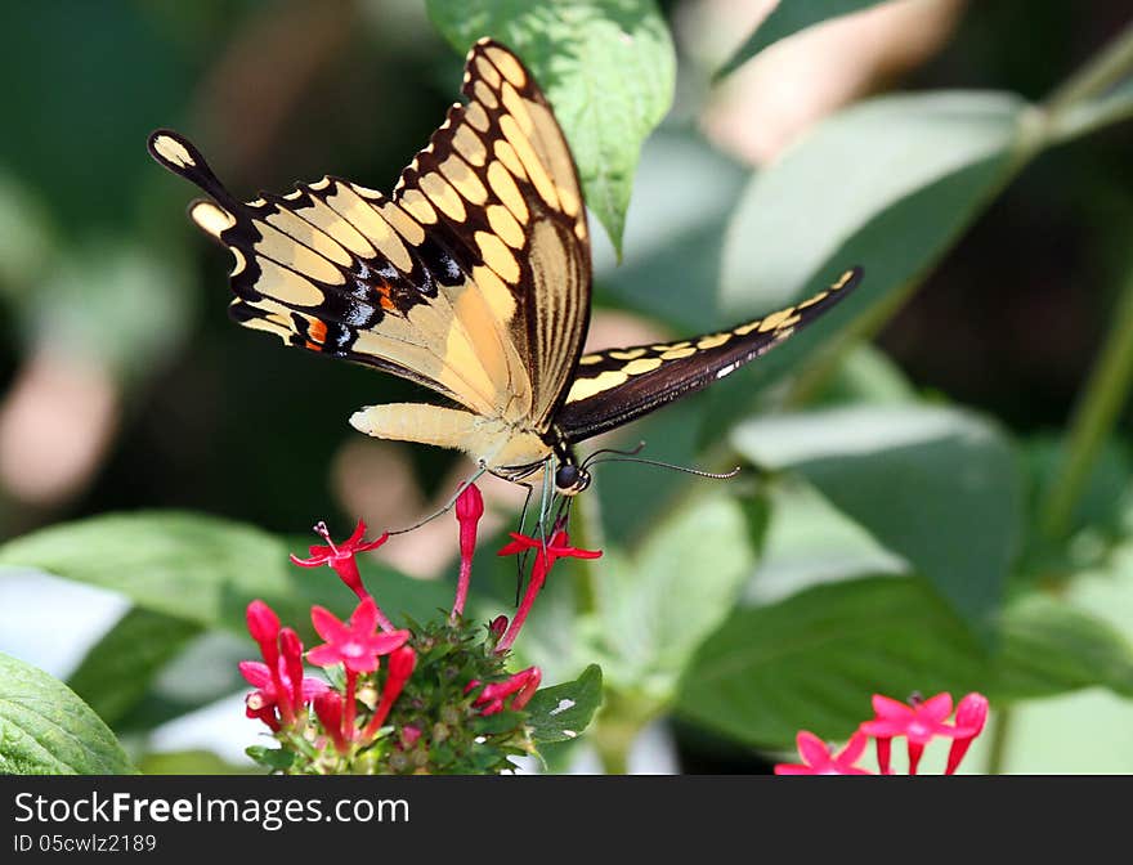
In this image, the depth of the green leaf located at <860, 216> is roughly 40.5 centimeters.
The distance from the camera to the pink flower cluster located at <379, 639> comes out to 31.5 centimeters.
Comparing the spot at <639, 478> with the spot at <89, 677>, the nearer to the camera is the spot at <89, 677>.
The butterfly located at <462, 286> lies at roughly 38.1 centimeters from the camera.
From the viewpoint of this photo, the spot at <782, 657> is 43.0 centimeters away.
The pink flower cluster located at <379, 639> and the green leaf located at <860, 216> are 13.7 centimeters apart.
The vector from the spot at <782, 657> to the butterfly located at <462, 286> has a length of 10.2 centimeters.
The estimated distance from the spot at <17, 712> to the spot at <89, 677> is 10.0 centimeters.
